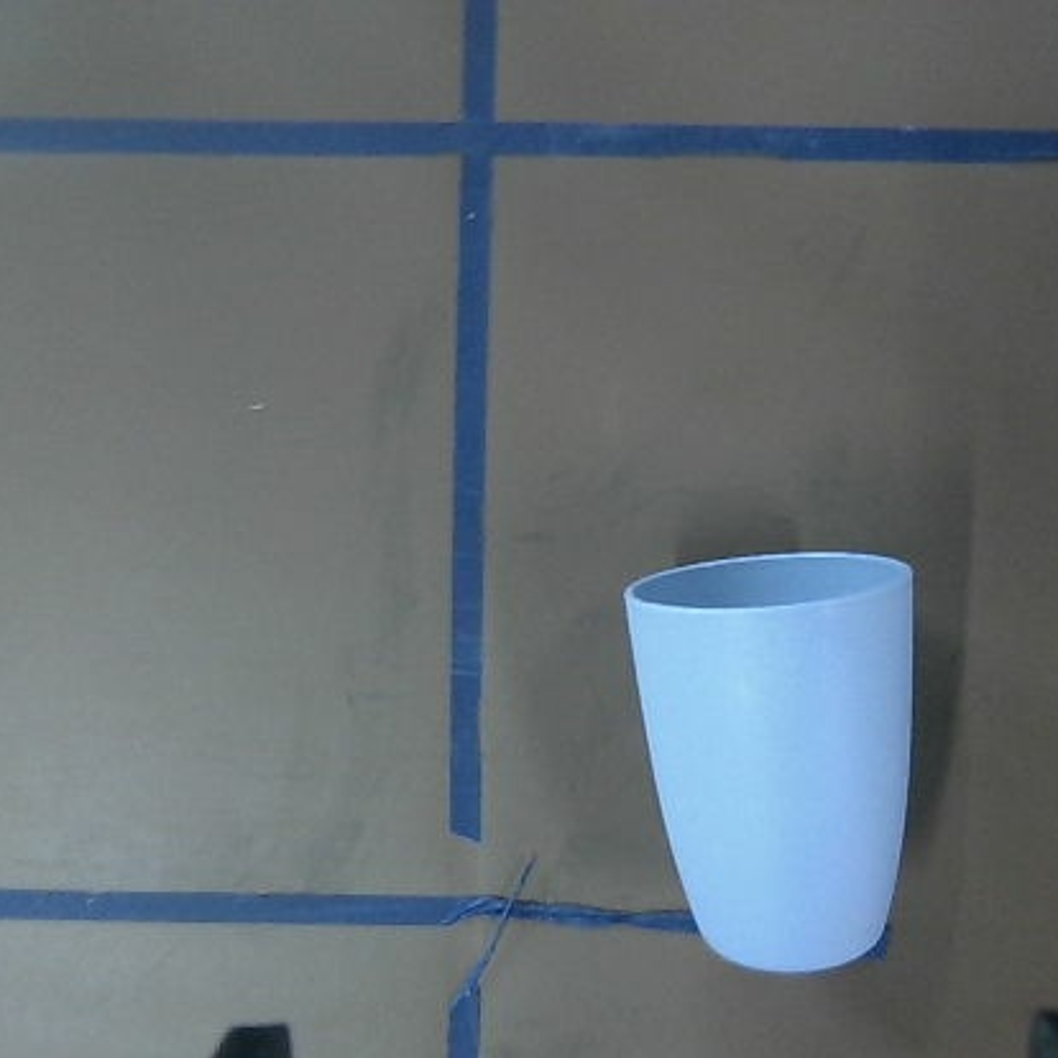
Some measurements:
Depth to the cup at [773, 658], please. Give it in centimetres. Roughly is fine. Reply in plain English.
The cup at [773, 658] sits 30 cm from the camera.

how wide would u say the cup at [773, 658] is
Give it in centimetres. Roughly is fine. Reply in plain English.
The breadth of the cup at [773, 658] is about 7 cm.

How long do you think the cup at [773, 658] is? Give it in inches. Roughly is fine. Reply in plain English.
Along its longest axis, the cup at [773, 658] measures 5 in.

